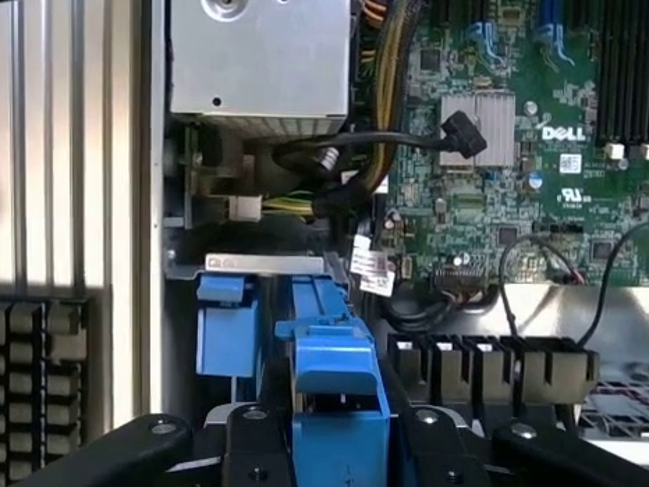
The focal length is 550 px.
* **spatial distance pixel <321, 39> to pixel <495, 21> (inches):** 7.5
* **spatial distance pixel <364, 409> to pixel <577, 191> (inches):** 11.1
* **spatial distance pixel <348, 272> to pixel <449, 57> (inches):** 6.0
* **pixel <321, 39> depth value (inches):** 7.3
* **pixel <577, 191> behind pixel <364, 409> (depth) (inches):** 9.0
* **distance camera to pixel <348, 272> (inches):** 11.2
